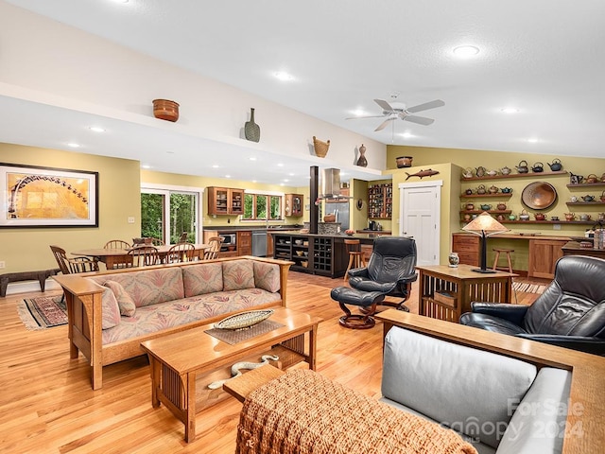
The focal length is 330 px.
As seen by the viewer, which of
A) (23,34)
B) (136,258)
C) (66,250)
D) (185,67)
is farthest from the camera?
(136,258)

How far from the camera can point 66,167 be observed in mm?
5801

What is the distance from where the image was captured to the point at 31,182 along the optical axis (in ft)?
17.9

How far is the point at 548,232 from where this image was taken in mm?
7188

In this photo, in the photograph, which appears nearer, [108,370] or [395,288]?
[108,370]

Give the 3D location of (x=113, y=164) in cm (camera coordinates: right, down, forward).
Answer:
(-362, -121, 636)

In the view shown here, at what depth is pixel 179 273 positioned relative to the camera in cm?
355

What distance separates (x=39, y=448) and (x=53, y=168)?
206 inches

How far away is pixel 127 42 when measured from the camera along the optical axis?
364 cm

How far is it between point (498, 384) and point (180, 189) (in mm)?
8765

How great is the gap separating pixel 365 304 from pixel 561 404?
266 cm

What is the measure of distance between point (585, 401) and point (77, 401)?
279 centimetres

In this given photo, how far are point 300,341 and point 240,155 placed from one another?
3877 mm

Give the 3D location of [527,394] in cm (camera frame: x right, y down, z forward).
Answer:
(78, 58, 115)

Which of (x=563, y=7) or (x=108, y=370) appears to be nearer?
(x=563, y=7)

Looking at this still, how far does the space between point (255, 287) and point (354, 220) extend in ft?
19.5

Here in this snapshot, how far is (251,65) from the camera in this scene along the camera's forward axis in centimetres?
391

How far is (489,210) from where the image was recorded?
25.7 ft

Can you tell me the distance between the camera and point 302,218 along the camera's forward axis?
40.5 ft

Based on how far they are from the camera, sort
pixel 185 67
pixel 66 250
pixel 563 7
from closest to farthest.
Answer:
1. pixel 563 7
2. pixel 185 67
3. pixel 66 250

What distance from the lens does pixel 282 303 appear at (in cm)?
397

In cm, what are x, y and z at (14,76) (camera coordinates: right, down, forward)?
(-270, -141, 310)

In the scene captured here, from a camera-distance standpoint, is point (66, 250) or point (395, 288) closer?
point (395, 288)
